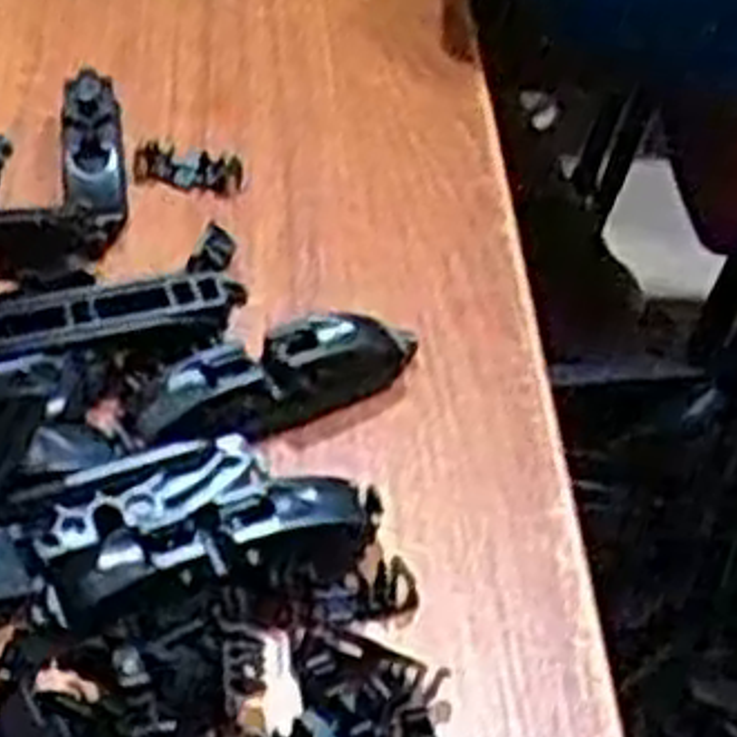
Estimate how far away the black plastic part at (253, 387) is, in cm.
37.4
